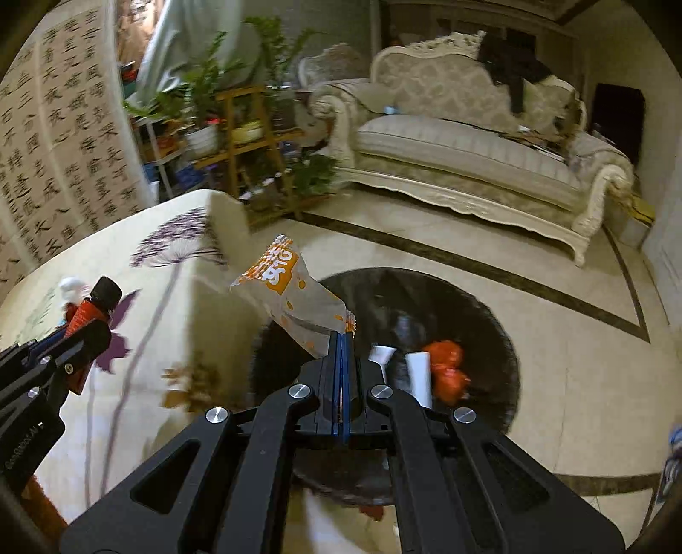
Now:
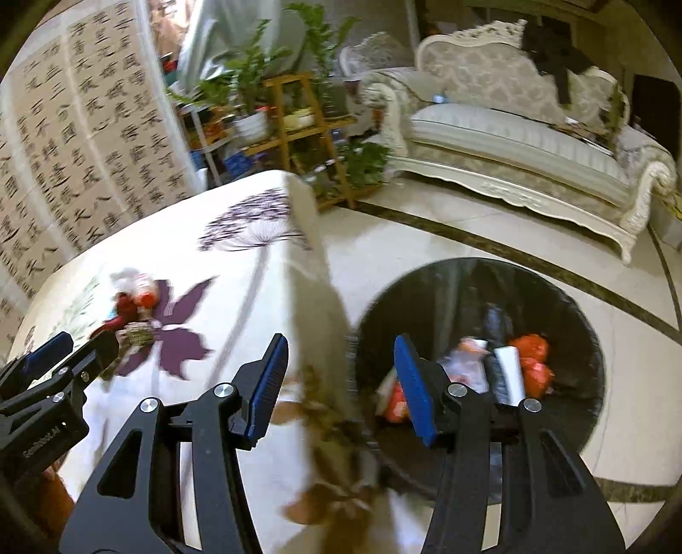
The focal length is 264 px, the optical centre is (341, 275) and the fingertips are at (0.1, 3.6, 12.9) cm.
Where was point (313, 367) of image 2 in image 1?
[212, 367]
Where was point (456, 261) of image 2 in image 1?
[364, 271]
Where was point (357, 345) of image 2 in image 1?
[258, 349]
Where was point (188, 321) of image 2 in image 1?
[118, 326]
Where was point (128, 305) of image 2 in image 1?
[74, 313]
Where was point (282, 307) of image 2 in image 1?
[183, 315]
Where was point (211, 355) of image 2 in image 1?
[129, 353]
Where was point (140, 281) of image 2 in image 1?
[83, 292]
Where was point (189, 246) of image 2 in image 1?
[123, 262]
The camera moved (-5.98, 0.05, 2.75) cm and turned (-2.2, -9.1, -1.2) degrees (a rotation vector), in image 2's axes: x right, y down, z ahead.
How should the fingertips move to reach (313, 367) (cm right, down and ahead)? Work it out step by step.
Same point in image 1: (212, 367)
Lens distortion: too large to triangulate
Estimated depth ≈ 17.3 cm
Right of the camera ≈ -2.0 cm
Down from the camera ≈ 6.4 cm
Offset = (right, down, depth) − fingertips = (-2.0, 6.4, 17.3) − (0.1, 3.6, 12.9) = (-2.1, 2.8, 4.4) cm
Is that point where the fingertips would close? no
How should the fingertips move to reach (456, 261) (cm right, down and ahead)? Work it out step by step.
Same point in image 1: (364, 271)
Lens distortion: too large to triangulate
Estimated depth ≈ 29.7 cm
Right of the camera ≈ 13.8 cm
Down from the camera ≈ -1.7 cm
Offset = (right, down, depth) − fingertips = (13.8, -1.7, 29.7) − (0.1, 3.6, 12.9) = (13.7, -5.3, 16.8) cm
Is that point where the fingertips would close? no
